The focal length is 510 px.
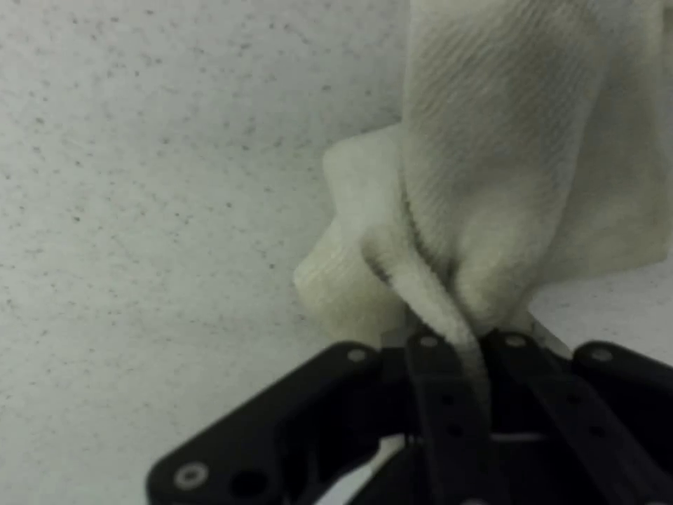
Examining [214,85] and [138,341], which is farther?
[138,341]

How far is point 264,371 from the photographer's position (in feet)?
0.832

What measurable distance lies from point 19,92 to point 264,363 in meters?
0.151

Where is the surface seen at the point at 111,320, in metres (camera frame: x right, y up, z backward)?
(-0.097, -0.030, -0.224)

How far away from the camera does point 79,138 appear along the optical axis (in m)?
0.173

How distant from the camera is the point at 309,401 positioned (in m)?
0.103

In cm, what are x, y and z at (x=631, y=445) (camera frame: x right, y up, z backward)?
(4.8, -3.2, -8.3)

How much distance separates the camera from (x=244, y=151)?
0.182 metres

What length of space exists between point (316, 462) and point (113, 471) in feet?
0.767

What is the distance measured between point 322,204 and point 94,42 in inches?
3.60

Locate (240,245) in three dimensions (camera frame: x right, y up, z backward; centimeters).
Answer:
(-3.8, 0.3, -20.7)

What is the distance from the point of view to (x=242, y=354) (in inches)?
9.65

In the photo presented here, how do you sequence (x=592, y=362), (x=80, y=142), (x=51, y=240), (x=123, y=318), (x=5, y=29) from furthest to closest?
1. (x=123, y=318)
2. (x=51, y=240)
3. (x=80, y=142)
4. (x=5, y=29)
5. (x=592, y=362)

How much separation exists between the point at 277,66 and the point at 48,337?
15.7 cm

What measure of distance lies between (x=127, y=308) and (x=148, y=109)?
0.092 metres

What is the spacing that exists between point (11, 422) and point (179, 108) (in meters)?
0.193

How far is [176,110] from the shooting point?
17.1cm

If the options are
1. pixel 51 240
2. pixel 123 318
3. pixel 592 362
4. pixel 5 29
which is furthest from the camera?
pixel 123 318

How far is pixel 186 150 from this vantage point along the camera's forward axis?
18.0cm

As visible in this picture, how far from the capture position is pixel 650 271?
0.239 metres

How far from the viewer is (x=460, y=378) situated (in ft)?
0.344

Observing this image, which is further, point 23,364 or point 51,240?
point 23,364

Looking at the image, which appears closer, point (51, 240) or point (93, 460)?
point (51, 240)
